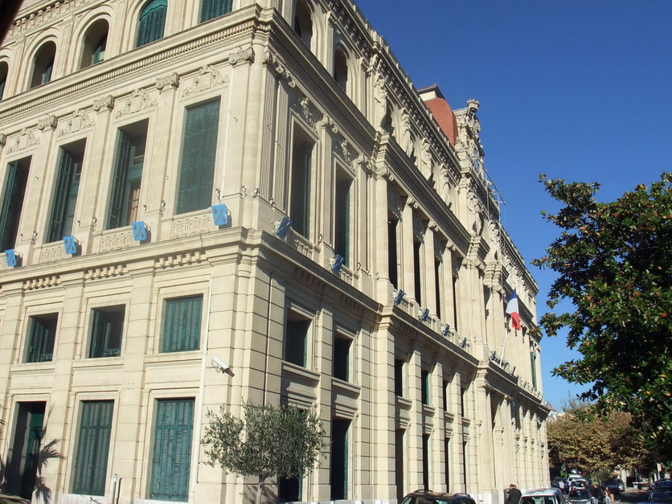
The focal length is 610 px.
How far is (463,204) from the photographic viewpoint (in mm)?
42572

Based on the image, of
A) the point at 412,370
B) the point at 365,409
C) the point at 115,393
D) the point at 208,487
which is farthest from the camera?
the point at 412,370

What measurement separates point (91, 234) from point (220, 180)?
570 cm

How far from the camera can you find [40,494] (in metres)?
18.7

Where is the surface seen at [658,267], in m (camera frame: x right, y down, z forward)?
(10.35, 0.49, 19.68)

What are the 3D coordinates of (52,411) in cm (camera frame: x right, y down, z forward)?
(-925, 519, 1961)

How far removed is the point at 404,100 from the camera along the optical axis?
109 ft

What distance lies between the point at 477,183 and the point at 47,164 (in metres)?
30.3

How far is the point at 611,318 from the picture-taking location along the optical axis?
19000 millimetres

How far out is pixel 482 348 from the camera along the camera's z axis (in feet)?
131

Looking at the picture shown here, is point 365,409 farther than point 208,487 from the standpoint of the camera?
Yes

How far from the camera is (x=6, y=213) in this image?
25.0m

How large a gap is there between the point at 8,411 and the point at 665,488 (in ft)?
161

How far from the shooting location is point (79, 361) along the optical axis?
19.7 m

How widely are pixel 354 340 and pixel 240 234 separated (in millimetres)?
8394

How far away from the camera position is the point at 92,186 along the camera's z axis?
22.2m

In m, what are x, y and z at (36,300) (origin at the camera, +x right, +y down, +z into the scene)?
(-10.84, 1.75, 21.73)

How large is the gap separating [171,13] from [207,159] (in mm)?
7261

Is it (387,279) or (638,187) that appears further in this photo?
(387,279)

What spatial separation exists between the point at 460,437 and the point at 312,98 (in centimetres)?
2148

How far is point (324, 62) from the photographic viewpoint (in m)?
25.3

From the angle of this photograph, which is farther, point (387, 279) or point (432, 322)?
point (432, 322)

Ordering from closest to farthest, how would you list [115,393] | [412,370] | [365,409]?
1. [115,393]
2. [365,409]
3. [412,370]
